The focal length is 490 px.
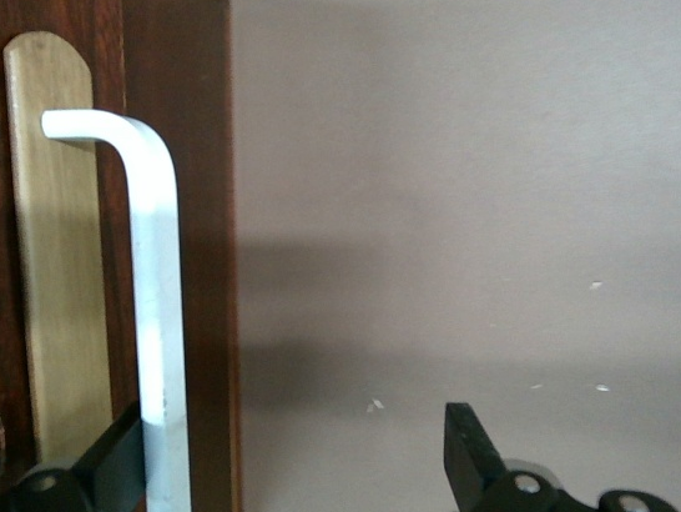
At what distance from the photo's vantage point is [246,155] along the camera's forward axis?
0.282 m

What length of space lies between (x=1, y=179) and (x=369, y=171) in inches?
7.16

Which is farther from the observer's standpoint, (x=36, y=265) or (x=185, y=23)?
(x=185, y=23)

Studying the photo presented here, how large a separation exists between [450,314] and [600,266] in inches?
3.13

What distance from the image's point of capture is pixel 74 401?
0.139 m

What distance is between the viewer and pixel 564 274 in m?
0.252

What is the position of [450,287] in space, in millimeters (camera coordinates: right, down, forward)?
(60, 17, 266)

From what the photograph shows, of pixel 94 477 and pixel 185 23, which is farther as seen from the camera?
pixel 185 23

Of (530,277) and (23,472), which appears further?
(530,277)

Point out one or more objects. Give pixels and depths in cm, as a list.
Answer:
- handle bar (160,317): 12.8 cm

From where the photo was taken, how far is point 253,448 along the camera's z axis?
307mm

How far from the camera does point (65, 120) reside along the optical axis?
0.126 meters

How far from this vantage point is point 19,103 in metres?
0.121

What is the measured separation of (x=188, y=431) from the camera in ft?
0.815

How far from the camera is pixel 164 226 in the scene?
12.6 cm

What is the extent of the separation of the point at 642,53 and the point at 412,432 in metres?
0.231

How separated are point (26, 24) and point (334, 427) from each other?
0.814 ft

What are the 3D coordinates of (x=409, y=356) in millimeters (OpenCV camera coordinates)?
(39, 57, 276)
